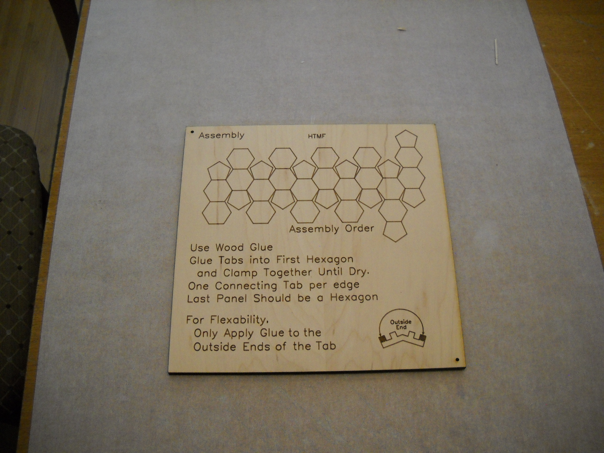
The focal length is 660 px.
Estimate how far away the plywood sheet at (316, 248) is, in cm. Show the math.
Edges: (175, 252), (452, 252)
Actual size ≈ 22.7 cm
Size in pixels = 452 - 175 = 277 px
Depth = focal length × actual size / size in pixels = 660 × 22.7 / 277 = 54.1 cm
